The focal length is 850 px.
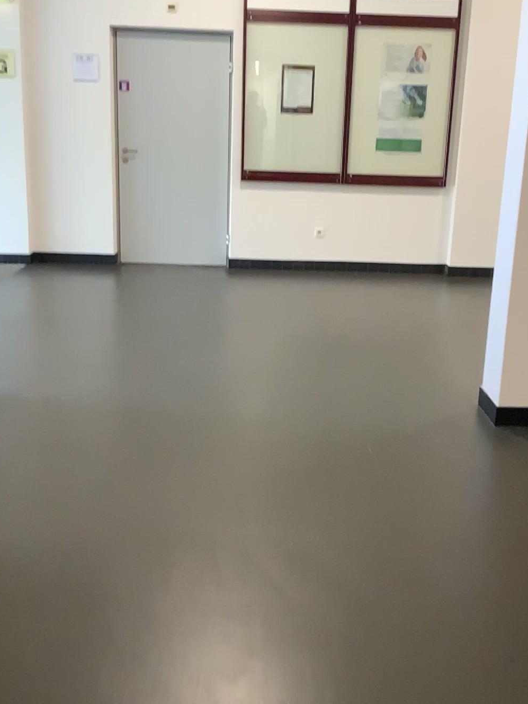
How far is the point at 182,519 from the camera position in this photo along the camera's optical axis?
3011mm

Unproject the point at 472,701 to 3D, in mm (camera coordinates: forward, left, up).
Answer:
(2130, -521, -873)

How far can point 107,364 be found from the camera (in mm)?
4716

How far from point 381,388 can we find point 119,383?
1362 mm

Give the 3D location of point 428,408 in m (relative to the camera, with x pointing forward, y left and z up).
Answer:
(4.17, -0.82, -0.28)

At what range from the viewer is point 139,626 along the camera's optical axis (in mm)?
2397

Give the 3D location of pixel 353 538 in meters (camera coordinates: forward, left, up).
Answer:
(2.91, -0.31, -0.64)

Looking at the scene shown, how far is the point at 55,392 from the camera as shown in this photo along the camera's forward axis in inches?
168

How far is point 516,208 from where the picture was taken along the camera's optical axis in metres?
3.74

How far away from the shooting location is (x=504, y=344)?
393 centimetres

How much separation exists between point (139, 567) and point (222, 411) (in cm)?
142

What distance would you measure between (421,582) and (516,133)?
6.77 ft

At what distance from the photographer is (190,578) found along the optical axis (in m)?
2.64

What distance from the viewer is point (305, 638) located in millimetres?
2370

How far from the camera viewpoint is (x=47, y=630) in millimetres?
2368
